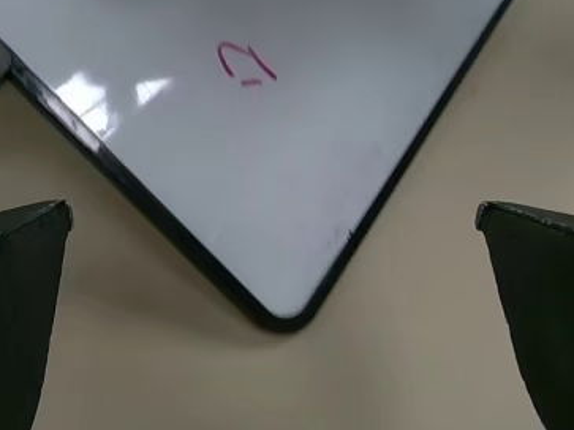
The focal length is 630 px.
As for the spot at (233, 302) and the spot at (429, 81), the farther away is the spot at (429, 81).
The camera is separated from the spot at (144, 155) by 162 mm.
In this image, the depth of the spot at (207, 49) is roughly 181 mm.
